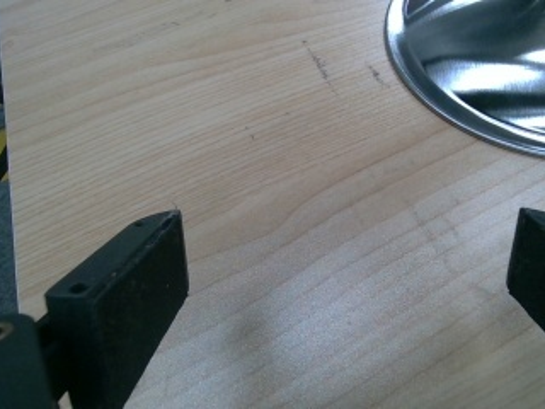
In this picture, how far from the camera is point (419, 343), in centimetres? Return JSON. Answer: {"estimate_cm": 11.3}
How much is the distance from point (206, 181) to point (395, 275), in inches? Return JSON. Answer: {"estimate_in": 3.3}
